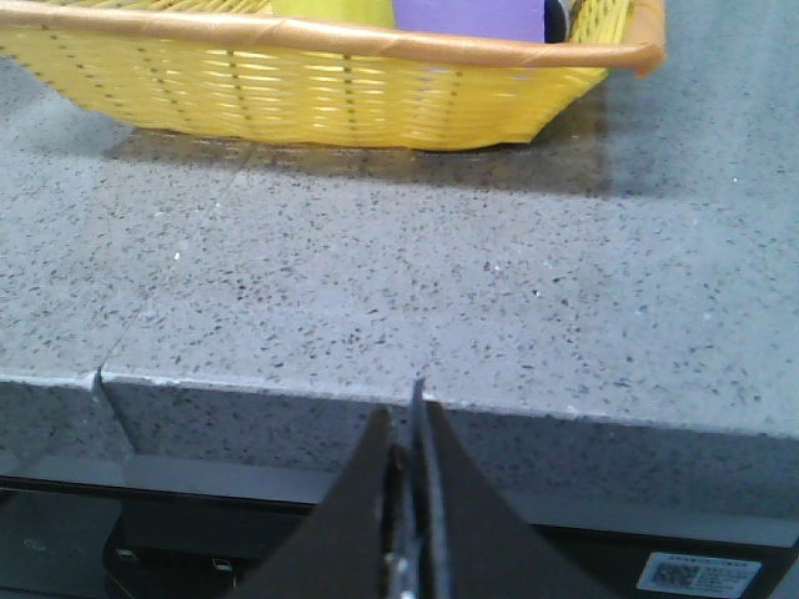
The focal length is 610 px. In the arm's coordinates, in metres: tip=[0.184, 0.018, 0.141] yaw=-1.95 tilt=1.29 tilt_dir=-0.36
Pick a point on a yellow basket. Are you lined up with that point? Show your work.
Yellow basket: pixel (201, 68)
Where the gripper would land, going straight down: (419, 556)
Offset right in the image: about -0.078 m
Offset up in the image: about 0.172 m
Image right, in the arm's axes = (cos(yaw), sin(yaw)) = (cos(-1.95), sin(-1.95)) = (-0.370, -0.929)
Image up, in the arm's axes = (-sin(yaw), cos(yaw)) = (0.929, -0.370)
Move = offset right * image right + offset up * image up = -0.078 * (-0.370, -0.929) + 0.172 * (0.929, -0.370) = (0.189, 0.009) m
New position = tip + move = (0.184, 0.018) + (0.189, 0.009) = (0.373, 0.027) m
Distance to move = sqrt(0.189^2 + 0.009^2) = 0.189 m
Lined up (within 0.02 m)? 0.189 >= 0.02, so no
